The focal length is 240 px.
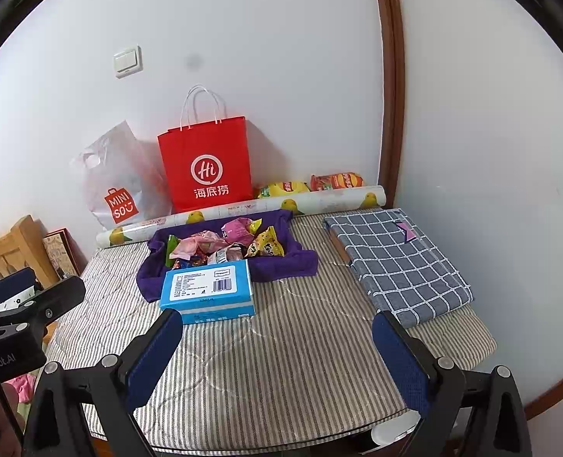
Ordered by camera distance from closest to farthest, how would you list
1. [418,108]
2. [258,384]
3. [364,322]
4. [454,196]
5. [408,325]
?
1. [258,384]
2. [408,325]
3. [364,322]
4. [454,196]
5. [418,108]

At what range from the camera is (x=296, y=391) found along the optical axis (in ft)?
0.874

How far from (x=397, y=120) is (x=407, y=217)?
33.8 centimetres

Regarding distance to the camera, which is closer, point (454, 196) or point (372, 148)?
point (454, 196)

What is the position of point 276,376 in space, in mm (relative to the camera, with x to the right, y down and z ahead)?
(-6, 207, 287)

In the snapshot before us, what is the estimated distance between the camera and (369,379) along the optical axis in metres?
0.271

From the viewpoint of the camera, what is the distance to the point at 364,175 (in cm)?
80.5

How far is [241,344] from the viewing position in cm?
33.3

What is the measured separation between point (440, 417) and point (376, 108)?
826mm

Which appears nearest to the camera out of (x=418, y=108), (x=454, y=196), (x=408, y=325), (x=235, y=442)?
(x=235, y=442)

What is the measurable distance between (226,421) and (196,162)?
563mm

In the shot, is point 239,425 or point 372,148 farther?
point 372,148

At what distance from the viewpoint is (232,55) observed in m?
0.524

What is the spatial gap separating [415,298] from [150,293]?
503mm

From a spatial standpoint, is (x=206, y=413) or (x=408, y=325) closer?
(x=206, y=413)

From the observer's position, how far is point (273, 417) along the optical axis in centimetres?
23.3

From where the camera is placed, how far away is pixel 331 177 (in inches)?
28.94

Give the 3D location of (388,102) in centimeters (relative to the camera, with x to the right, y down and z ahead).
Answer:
(34.7, -41.7, 64.3)

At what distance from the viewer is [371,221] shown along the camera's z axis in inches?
22.22

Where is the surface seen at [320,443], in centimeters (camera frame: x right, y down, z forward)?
(5.2, 27.4, 20.8)

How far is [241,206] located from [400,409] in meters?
0.557

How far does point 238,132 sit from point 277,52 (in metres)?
0.280

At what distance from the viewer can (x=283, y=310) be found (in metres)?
0.391
